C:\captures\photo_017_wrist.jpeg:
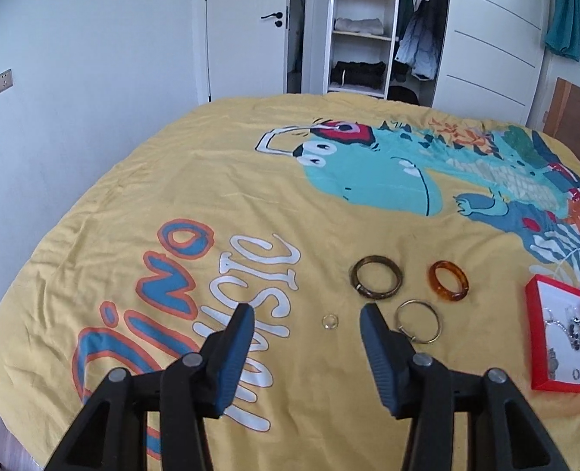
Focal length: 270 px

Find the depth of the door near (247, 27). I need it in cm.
145.6 cm
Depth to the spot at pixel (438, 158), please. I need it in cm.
65.9 cm
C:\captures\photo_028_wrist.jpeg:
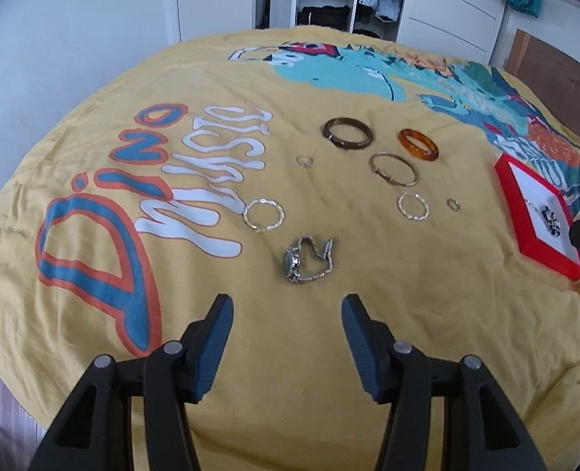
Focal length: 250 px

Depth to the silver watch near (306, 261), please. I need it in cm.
21.4 cm
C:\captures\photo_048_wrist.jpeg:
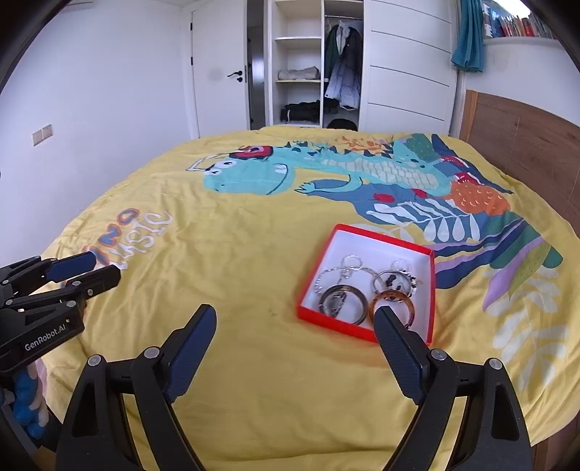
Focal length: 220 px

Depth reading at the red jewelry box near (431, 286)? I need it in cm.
33.0 cm
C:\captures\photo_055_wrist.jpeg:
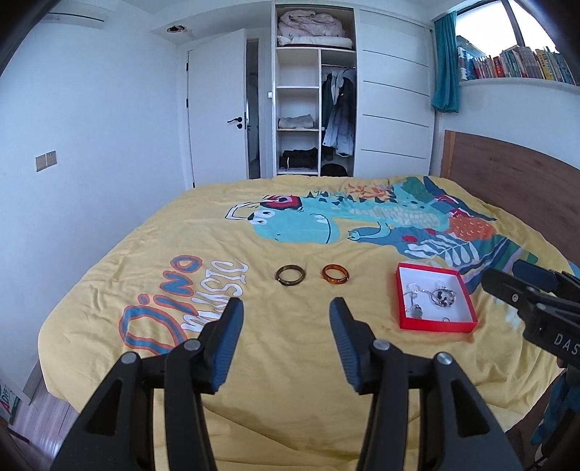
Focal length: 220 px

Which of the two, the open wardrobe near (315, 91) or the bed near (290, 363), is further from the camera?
the open wardrobe
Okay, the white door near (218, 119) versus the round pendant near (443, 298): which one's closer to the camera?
the round pendant
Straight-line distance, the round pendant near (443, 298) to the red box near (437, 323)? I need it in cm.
13.4 cm
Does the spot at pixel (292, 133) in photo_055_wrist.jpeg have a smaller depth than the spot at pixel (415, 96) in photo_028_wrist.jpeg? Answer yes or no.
no
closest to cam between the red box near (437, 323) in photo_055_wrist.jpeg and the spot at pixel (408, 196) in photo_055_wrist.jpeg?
the red box near (437, 323) in photo_055_wrist.jpeg
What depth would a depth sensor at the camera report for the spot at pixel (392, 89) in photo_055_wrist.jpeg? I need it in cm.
133.7 cm
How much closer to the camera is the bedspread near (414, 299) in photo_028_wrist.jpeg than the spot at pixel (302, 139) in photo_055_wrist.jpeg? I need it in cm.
173.8 cm
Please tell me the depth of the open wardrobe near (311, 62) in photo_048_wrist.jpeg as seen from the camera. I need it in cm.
148.6 cm
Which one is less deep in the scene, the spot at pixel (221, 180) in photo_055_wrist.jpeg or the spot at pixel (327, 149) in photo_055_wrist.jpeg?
the spot at pixel (327, 149) in photo_055_wrist.jpeg
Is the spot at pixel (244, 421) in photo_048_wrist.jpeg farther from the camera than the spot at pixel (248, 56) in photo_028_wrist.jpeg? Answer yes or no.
no
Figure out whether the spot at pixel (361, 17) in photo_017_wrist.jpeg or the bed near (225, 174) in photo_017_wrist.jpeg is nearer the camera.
the bed near (225, 174) in photo_017_wrist.jpeg
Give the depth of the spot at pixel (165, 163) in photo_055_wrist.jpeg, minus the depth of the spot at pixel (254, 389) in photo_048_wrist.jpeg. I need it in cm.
176.2 cm
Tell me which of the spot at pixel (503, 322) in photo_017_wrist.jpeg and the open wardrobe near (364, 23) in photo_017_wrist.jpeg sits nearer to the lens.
the spot at pixel (503, 322) in photo_017_wrist.jpeg
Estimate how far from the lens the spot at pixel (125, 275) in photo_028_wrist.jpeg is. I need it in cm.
18.2 cm
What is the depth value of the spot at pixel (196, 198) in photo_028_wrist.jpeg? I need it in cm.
23.6 cm
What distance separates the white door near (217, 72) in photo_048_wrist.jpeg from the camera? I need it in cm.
155.4 cm
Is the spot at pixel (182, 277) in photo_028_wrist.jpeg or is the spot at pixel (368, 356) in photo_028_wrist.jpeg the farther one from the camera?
the spot at pixel (182, 277) in photo_028_wrist.jpeg
